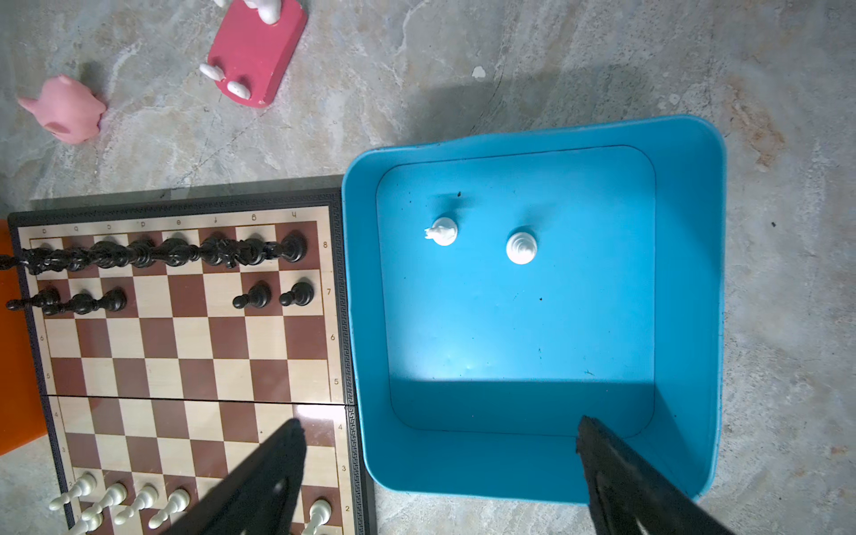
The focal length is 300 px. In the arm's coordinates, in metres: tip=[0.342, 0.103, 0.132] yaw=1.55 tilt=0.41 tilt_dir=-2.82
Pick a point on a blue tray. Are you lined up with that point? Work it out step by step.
Blue tray: pixel (495, 348)
Going straight down, the gripper lands at: (461, 324)
Gap right in the image ≈ 0.023 m
Gap up in the image ≈ -0.016 m
Image right, in the arm's axes = (cos(yaw), sin(yaw)) = (cos(1.55), sin(1.55)) = (0.021, 1.000)
Image up, in the arm's axes = (-sin(yaw), cos(yaw)) = (-1.000, 0.021)
Move = gap right × image right + gap up × image up = 0.023 × (0.021, 1.000) + (-0.016) × (-1.000, 0.021) = (0.016, 0.023) m
Goal = tip + move = (0.342, 0.103) + (0.016, 0.023) = (0.358, 0.126) m
Distance to move = √(0.016² + 0.023²) = 0.028 m
Lined up (within 0.02 m)? 0.028 ≥ 0.02, so no
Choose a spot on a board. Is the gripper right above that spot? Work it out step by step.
Board: pixel (170, 381)
Going straight down, the gripper lands at: (461, 324)
Gap right in the image ≈ -0.230 m
Gap up in the image ≈ -0.050 m
Image right, in the arm's axes = (cos(yaw), sin(yaw)) = (cos(1.55), sin(1.55)) = (0.021, 1.000)
Image up, in the arm's axes = (-sin(yaw), cos(yaw)) = (-1.000, 0.021)
Move = gap right × image right + gap up × image up = -0.230 × (0.021, 1.000) + (-0.050) × (-1.000, 0.021) = (0.045, -0.231) m
Goal = tip + move = (0.342, 0.103) + (0.045, -0.231) = (0.387, -0.128) m
Distance to move = √(0.045² + (-0.231)²) = 0.235 m
Lined up (within 0.02 m)? 0.235 ≥ 0.02, so no
